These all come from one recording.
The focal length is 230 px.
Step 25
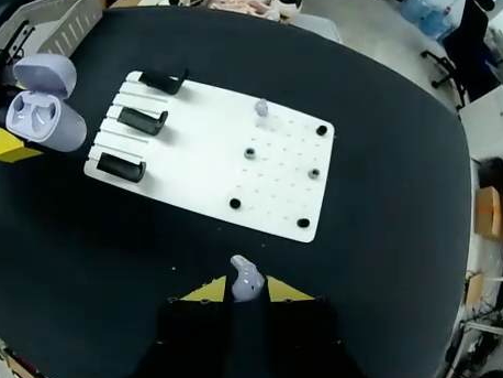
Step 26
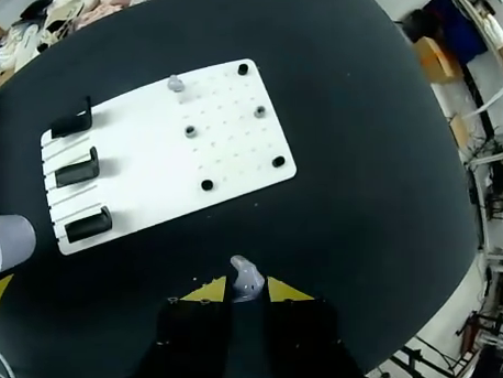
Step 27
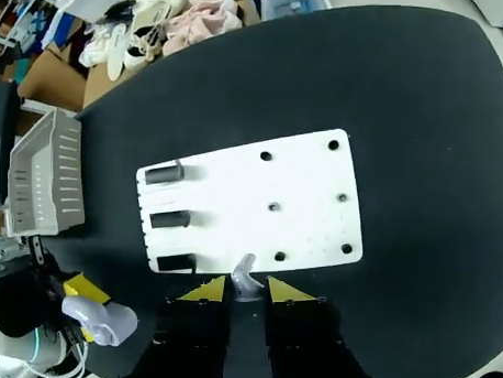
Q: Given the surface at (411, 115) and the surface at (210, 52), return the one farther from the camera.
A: the surface at (210, 52)
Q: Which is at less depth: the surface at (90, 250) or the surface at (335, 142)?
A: the surface at (335, 142)
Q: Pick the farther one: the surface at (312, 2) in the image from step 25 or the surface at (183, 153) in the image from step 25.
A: the surface at (312, 2) in the image from step 25
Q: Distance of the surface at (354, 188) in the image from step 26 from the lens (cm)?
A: 27.7 cm
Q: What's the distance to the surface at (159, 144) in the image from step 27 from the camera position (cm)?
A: 32.3 cm
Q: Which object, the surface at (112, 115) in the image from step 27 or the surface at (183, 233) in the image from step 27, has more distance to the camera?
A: the surface at (112, 115) in the image from step 27
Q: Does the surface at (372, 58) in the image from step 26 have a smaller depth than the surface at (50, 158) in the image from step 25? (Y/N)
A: N
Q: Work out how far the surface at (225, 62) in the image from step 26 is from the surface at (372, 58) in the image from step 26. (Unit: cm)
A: 25.3 cm
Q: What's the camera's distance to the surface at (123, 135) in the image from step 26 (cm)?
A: 22.8 cm
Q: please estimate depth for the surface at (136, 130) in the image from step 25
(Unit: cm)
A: 25.7 cm
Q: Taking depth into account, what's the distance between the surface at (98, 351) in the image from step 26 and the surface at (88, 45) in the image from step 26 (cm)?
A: 43.4 cm
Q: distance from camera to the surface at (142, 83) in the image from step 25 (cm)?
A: 27.0 cm
